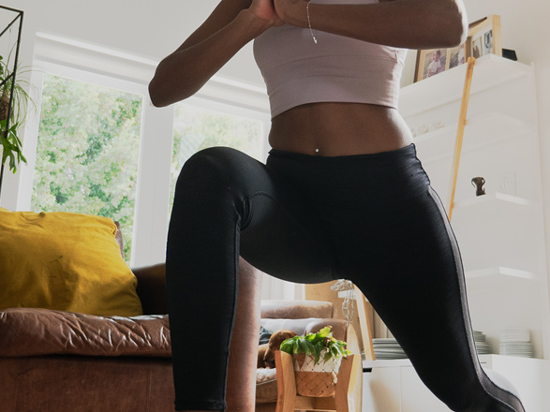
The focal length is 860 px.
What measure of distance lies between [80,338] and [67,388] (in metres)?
0.14

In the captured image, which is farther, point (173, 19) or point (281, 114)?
point (173, 19)

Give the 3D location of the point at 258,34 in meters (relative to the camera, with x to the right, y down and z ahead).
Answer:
(-0.03, -0.29, 1.42)

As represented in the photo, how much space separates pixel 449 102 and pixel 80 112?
2.11m

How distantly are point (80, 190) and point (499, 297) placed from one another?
2.31 meters

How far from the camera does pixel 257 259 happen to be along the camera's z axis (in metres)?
1.40

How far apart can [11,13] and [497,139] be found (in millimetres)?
2665

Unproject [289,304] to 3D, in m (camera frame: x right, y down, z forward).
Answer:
(0.05, 0.42, 3.70)

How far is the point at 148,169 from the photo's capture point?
5.03m

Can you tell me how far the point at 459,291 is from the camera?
57.2 inches

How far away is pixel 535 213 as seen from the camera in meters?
4.37

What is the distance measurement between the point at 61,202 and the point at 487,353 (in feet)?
7.70

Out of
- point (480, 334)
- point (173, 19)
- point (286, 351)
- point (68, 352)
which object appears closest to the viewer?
point (68, 352)

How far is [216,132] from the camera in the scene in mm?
5422

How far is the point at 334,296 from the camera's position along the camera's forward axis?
5.19 m

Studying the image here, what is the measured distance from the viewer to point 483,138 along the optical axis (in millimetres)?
4739

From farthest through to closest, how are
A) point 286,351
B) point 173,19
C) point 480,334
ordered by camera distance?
1. point 173,19
2. point 480,334
3. point 286,351

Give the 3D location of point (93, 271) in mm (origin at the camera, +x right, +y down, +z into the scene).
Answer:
(-624, 223, 2934)

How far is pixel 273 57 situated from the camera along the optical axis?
151 centimetres

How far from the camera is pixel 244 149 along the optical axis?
5553 millimetres

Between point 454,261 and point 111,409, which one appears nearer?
point 454,261

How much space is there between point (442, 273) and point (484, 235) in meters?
3.35

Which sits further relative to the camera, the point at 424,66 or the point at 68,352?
the point at 424,66
